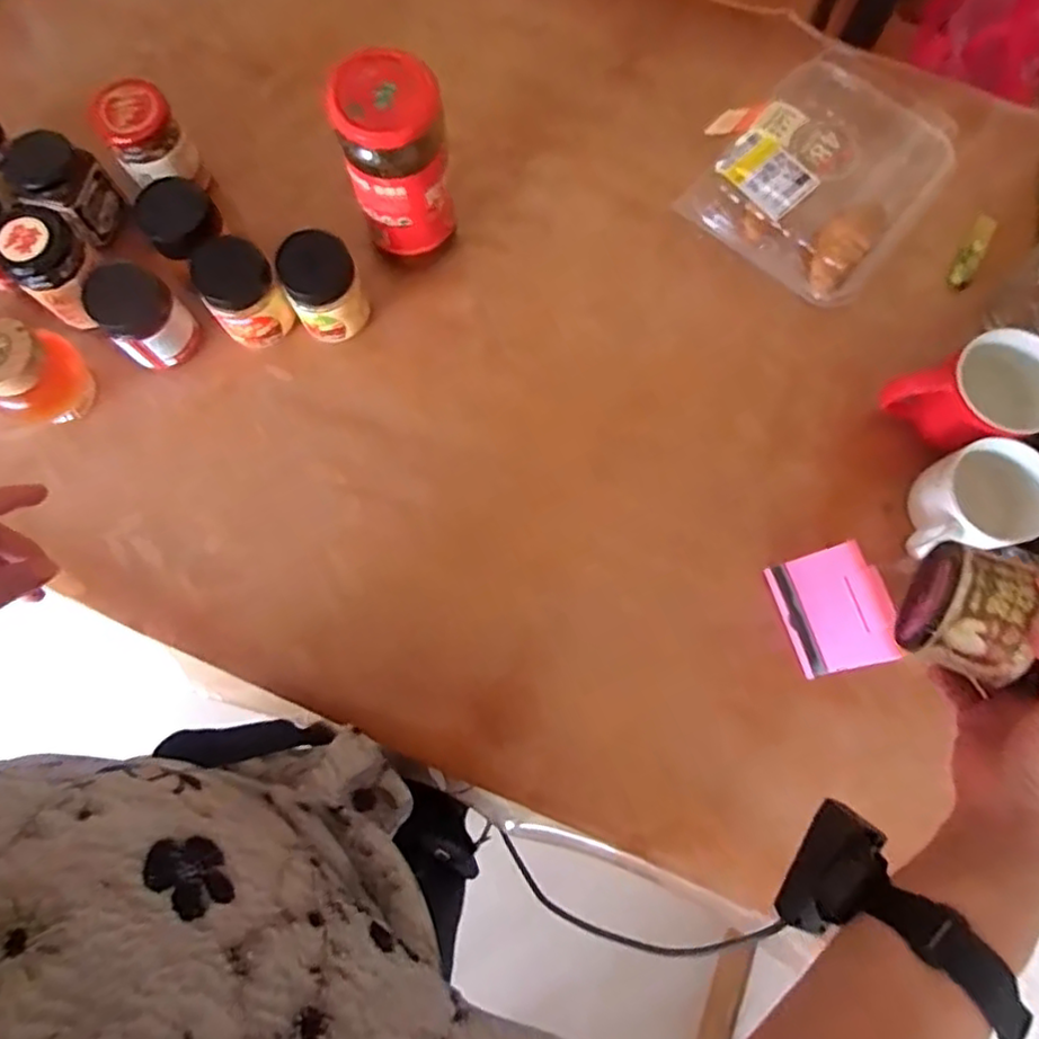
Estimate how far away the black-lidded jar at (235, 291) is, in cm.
62.9
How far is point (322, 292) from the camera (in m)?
0.594
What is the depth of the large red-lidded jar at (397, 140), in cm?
58.1
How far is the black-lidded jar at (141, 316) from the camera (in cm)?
62.6
